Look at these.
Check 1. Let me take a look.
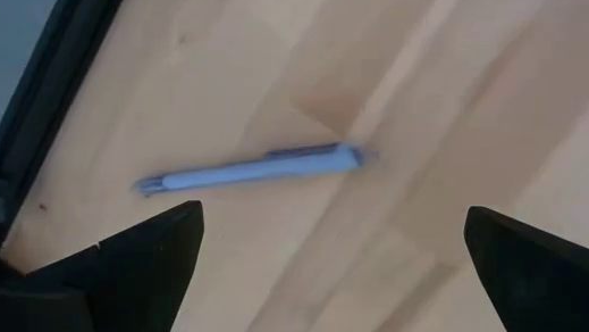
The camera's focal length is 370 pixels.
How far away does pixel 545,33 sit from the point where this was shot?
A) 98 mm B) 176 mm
B) 176 mm

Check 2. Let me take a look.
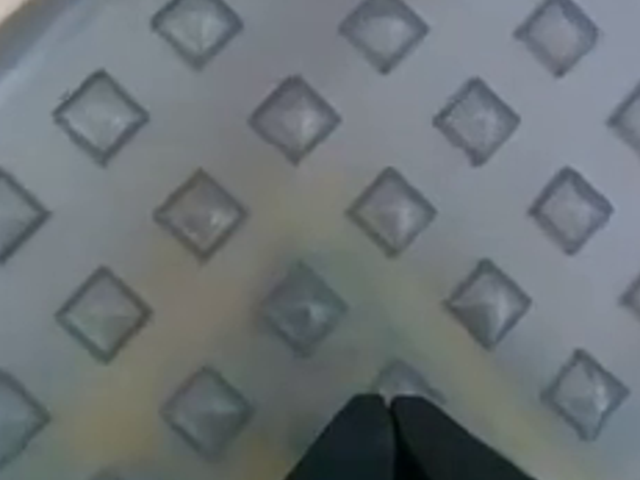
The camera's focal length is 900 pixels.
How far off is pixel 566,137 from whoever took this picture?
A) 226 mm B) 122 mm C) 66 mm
B) 122 mm

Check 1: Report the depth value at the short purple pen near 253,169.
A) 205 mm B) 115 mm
A) 205 mm

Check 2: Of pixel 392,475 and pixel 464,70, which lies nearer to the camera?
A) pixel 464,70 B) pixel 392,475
B) pixel 392,475

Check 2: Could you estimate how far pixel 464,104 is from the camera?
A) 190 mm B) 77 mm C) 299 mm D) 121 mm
D) 121 mm

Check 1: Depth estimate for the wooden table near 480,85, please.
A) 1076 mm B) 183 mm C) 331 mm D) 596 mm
B) 183 mm

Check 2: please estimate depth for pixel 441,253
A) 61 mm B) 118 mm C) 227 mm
B) 118 mm

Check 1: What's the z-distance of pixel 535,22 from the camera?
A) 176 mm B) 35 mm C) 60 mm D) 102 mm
A) 176 mm

